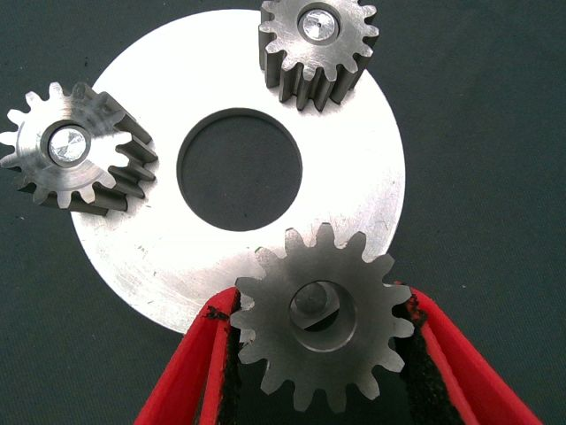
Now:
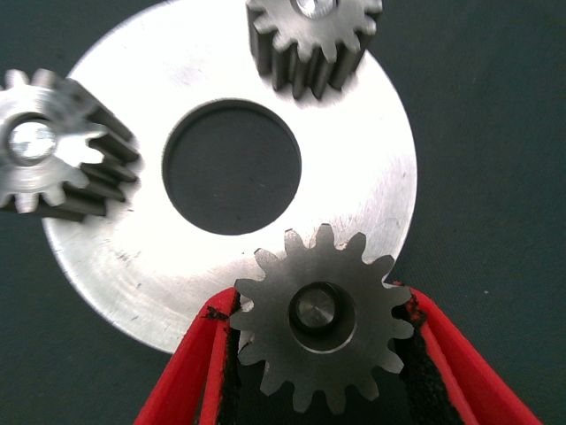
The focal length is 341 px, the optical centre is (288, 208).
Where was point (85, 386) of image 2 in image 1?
[106, 360]
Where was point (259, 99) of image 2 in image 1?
[266, 109]
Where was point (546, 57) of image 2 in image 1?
[527, 76]
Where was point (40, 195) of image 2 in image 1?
[73, 193]
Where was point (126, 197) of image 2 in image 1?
[145, 195]
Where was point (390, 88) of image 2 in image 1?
[384, 101]
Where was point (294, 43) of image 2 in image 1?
[300, 65]
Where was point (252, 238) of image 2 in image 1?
[257, 234]
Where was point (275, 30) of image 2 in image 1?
[283, 53]
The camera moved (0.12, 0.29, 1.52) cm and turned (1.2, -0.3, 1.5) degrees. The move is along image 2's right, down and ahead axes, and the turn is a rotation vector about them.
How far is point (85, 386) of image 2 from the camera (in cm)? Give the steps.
Match in image 1: (106, 360)
Lens distortion: small
With the camera's turn undone = (106, 360) rotated by (-1.2, 0.3, -1.5) degrees = (111, 373)
Disparity in x = 111 - 85 = 26 px
Pixels from centre = 111 - 288 = -177 px
Depth = (focal length * move right - pixels from centre * move ahead) / disparity = (341 * 0.12 - (-177) * 1.52) / 26 = (40.92 - (-269.04)) / 26 = 309.96 / 26 = 11.9 cm
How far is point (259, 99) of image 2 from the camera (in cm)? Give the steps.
Match in image 1: (266, 109)
Lens distortion: small
With the camera's turn undone = (266, 109) rotated by (-1.2, 0.3, -1.5) degrees = (265, 117)
Disparity in y = 117 - 99 = 18 px
Pixels from centre = 117 - 208 = -91 px
Depth = (focal length * move down - pixels from centre * move ahead) / disparity = (341 * 0.29 - (-91) * 1.52) / 18 = (98.89 - (-138.32)) / 18 = 237.21 / 18 = 13.2 cm
